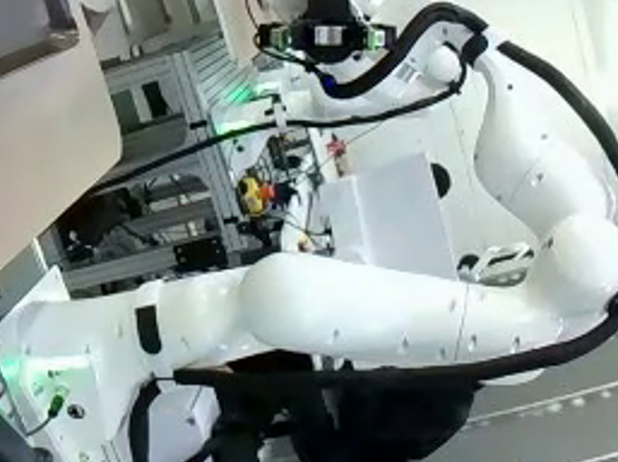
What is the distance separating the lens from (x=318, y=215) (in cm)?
288.6

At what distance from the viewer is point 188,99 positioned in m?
2.570

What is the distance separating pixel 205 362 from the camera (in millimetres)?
1014

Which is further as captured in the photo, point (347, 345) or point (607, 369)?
point (607, 369)

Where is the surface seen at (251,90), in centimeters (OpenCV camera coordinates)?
(-19.2, -47.6, 292.7)

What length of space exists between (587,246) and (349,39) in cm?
37.4

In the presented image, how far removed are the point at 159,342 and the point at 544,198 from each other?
49.0 cm

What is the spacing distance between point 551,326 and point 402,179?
6.033 ft

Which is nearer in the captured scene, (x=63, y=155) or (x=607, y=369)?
(x=63, y=155)

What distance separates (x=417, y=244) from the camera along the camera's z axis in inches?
108.44

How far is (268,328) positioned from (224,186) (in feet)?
5.216

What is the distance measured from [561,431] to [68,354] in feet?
11.840

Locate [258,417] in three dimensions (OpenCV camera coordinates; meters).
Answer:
(-0.152, 0.582, 2.686)

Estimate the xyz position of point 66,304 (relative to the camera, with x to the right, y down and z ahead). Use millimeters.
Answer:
(-293, 90, 1030)

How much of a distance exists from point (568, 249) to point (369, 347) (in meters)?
0.260

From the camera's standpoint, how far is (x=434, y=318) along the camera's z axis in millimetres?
999

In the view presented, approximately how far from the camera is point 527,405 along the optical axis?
435.3cm

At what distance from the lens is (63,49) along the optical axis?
3.093 ft

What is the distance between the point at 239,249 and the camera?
8.629 ft

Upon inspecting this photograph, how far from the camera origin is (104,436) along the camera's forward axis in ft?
3.416
